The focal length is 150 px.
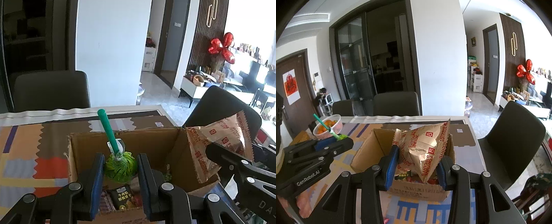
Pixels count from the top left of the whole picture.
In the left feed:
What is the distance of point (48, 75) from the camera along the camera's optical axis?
603 mm

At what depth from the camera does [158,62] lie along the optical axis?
3.508 m

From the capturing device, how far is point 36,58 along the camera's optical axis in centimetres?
250.2

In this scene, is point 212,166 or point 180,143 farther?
point 180,143

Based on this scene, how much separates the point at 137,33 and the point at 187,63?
4.796 ft

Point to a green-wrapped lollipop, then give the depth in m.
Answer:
(121, 167), 0.105 m

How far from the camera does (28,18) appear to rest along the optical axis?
2162 mm

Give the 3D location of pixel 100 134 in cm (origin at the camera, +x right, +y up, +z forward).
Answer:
(-6.6, -4.0, 26.5)

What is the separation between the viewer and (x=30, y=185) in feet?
0.891

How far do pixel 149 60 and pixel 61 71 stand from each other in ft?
10.161

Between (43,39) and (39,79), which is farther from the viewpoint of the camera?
(43,39)

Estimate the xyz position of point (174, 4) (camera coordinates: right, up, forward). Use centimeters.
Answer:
(88.1, 236.7, 274.4)

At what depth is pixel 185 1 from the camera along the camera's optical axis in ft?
7.885

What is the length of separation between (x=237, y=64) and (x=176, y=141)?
3585mm

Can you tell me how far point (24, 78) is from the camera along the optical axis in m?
0.555

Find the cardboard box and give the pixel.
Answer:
(124,138)

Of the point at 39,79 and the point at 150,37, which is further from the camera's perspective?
the point at 150,37

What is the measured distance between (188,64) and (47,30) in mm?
2109

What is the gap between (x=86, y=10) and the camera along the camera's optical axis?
0.959m
